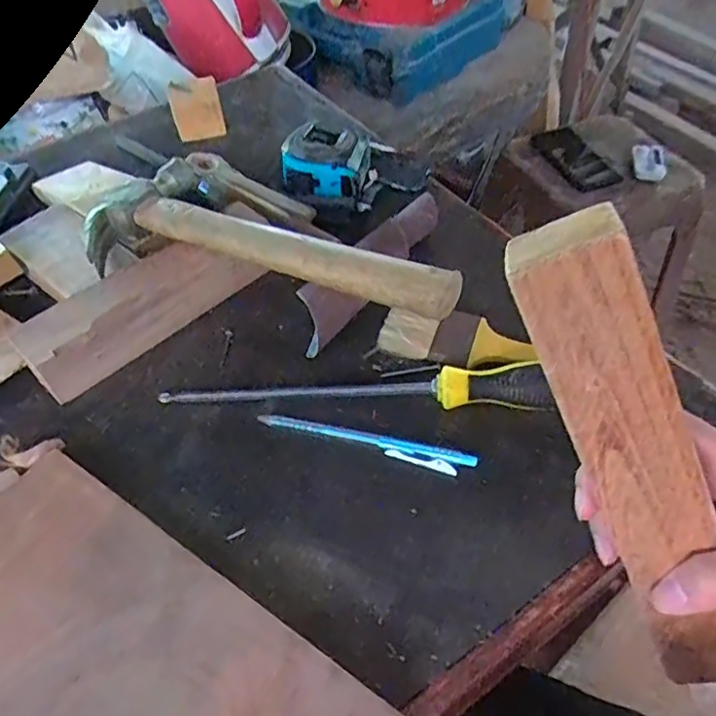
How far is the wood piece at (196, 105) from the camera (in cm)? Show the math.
Opposite edges: (189, 80), (203, 140)
Actual size across the view ≈ 6.1 cm
Size in the image = √((203 − 189)² + (140 − 80)²) = 62 px
Focal length ≈ 600 px
Distance from the camera = focal length × actual size ÷ size in the image = 600 × 6.1 ÷ 62 = 59.0 cm
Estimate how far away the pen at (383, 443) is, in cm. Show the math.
Opposite edges: (257, 418), (476, 466)
Actual size across the view ≈ 14.1 cm
Size in the image = √((476 − 257)² + (466 − 418)²) = 224 px
Distance from the camera = focal length × actual size ÷ size in the image = 600 × 14.1 ÷ 224 = 37.8 cm
